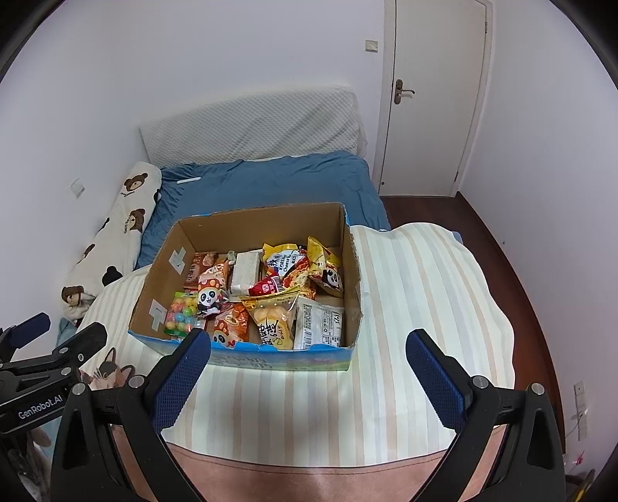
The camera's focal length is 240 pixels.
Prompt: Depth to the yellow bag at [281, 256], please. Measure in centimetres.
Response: 44.9 cm

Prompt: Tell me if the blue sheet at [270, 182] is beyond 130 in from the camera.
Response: No

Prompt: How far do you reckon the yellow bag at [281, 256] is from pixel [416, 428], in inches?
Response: 14.9 in

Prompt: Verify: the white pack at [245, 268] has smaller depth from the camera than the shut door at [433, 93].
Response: Yes

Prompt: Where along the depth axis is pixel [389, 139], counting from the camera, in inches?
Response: 62.1 in

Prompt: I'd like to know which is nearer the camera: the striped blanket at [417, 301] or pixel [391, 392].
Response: Pixel [391, 392]

